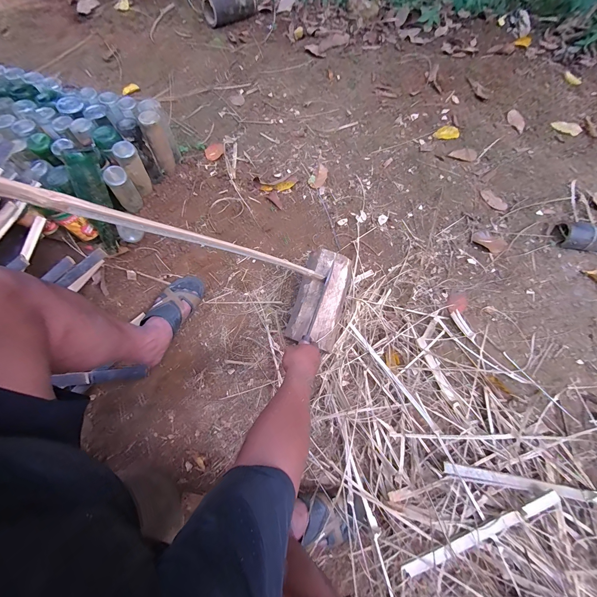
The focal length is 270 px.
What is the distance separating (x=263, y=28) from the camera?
1.34 m

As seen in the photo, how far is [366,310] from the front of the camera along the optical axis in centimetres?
79.6

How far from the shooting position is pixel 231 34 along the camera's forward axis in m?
1.28

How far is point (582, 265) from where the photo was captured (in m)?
0.92

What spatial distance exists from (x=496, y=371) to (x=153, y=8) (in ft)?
6.91

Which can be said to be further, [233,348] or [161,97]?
[161,97]

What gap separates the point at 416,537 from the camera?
62.3 cm

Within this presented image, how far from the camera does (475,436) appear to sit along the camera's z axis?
70.4 centimetres

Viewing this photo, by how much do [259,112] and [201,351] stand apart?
3.174 feet

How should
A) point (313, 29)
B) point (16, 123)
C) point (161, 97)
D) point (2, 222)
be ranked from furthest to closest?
point (313, 29)
point (161, 97)
point (16, 123)
point (2, 222)

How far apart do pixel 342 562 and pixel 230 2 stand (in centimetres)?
212.9

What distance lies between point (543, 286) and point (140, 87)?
1652mm

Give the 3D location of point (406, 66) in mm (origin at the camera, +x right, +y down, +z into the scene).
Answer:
(487, -1050, 1225)

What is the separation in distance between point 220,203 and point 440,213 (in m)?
0.77

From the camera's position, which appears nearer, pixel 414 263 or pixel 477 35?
pixel 414 263

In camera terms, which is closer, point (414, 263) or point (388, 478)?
point (388, 478)

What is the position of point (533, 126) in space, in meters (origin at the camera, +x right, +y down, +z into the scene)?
(0.984, -0.721, 1.134)

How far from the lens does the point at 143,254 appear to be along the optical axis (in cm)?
81.6

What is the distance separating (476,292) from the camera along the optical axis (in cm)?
85.8

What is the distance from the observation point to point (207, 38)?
1.25 m

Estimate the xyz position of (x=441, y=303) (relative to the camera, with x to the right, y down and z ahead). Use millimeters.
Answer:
(440, 16, 836)

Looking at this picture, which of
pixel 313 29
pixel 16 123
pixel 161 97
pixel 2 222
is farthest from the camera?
pixel 313 29

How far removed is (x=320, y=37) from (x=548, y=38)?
1.17 m
